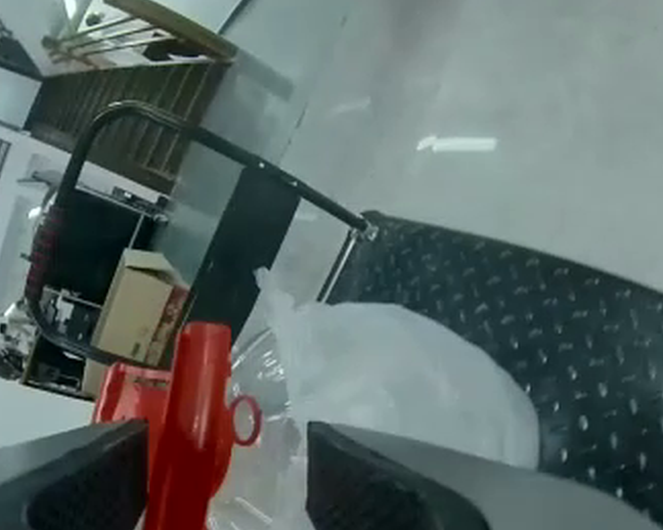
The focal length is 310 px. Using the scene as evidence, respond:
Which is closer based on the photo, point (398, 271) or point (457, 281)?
point (457, 281)

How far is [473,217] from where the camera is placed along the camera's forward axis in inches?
31.68

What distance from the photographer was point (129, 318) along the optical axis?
1021 millimetres

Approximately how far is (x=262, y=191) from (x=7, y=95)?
26.781ft

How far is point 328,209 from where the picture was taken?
2.238ft

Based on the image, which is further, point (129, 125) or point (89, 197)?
point (129, 125)

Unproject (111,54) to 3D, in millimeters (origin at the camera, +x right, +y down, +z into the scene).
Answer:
(-2593, -2816, 2847)

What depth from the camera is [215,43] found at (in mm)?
2279

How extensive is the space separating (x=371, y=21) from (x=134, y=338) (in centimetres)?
161.9

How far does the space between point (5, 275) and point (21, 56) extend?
4.676 metres

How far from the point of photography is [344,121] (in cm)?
113.3

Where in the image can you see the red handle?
(181, 432)

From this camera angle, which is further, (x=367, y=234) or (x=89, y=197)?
(x=89, y=197)

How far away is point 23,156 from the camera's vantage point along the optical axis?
3.928 meters

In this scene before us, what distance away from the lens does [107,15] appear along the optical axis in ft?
9.843

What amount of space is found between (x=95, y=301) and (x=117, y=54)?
3.251 metres

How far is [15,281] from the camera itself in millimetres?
4200

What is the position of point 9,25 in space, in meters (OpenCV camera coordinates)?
(-3.732, -3.238, 1.925)
